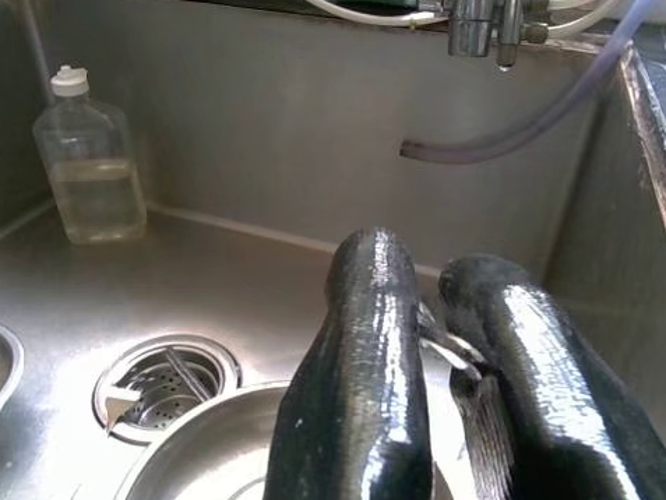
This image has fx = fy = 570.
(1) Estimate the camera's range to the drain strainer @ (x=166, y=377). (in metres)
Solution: 0.437 metres, roughly.
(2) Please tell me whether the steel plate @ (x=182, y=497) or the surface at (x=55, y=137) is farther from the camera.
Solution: the surface at (x=55, y=137)
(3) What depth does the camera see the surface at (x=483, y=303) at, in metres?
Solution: It's about 0.075 metres away.
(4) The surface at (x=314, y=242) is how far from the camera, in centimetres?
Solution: It's about 55.6 centimetres away.
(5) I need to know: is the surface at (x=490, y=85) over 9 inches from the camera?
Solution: Yes.
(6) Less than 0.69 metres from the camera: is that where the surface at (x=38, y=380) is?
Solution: Yes.
